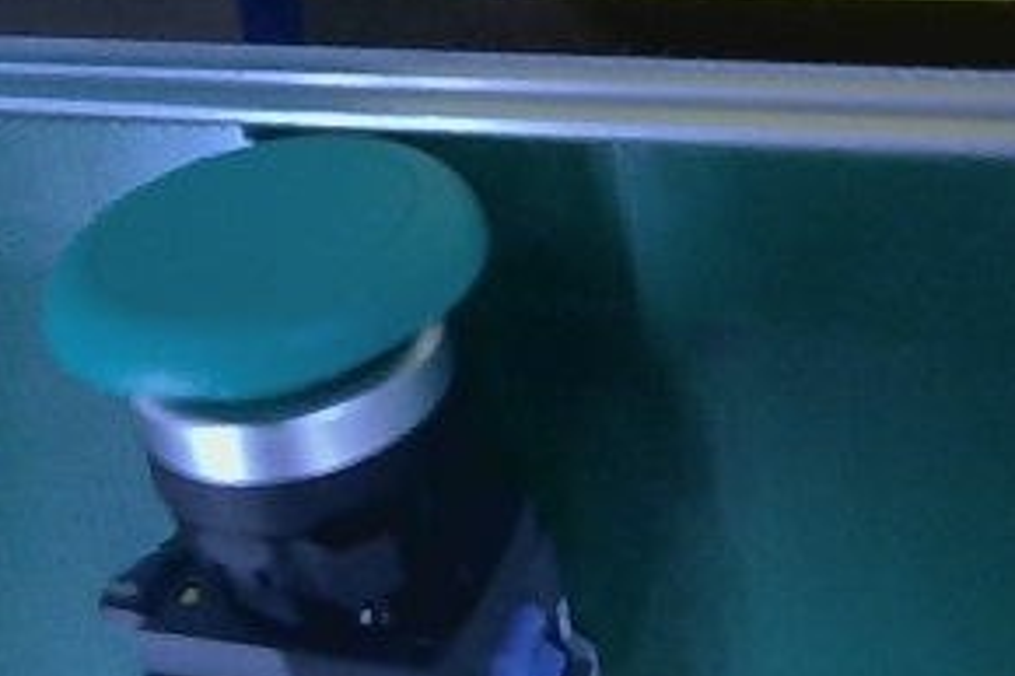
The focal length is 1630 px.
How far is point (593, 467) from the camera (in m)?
0.166
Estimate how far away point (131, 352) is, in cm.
14.3
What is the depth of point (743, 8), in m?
0.199
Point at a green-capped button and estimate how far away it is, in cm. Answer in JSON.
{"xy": [271, 267], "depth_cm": 14.9}
